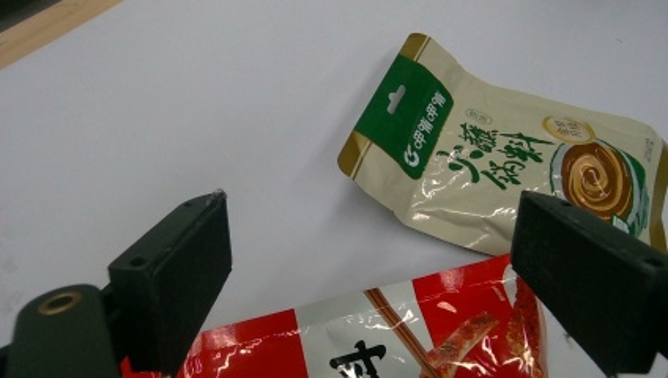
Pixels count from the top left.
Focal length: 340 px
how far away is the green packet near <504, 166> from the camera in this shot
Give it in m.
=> Roughly 0.197 m
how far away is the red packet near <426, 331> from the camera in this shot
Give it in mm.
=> Roughly 150 mm
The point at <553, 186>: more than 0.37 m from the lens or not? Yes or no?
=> No
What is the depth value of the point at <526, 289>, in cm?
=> Roughly 15.5 cm
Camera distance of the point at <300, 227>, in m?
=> Roughly 0.195 m
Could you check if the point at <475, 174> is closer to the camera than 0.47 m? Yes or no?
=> Yes
